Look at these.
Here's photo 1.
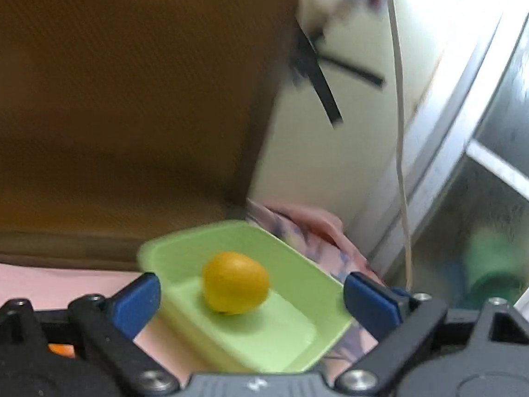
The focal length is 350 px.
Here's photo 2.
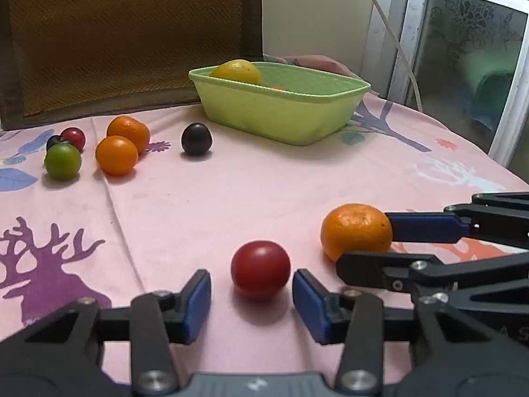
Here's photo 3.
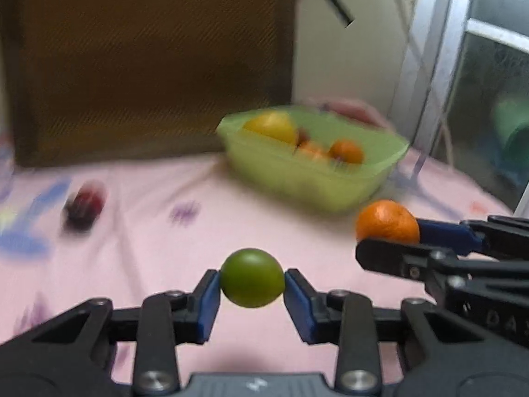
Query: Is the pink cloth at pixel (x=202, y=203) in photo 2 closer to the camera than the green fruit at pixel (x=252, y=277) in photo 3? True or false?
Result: False.
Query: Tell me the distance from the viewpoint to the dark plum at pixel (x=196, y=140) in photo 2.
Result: 0.285 m.
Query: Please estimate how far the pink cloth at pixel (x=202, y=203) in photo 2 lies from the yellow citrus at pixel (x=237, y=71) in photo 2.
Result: 0.184 m.
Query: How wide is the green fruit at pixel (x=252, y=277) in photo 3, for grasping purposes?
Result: 0.028 m.
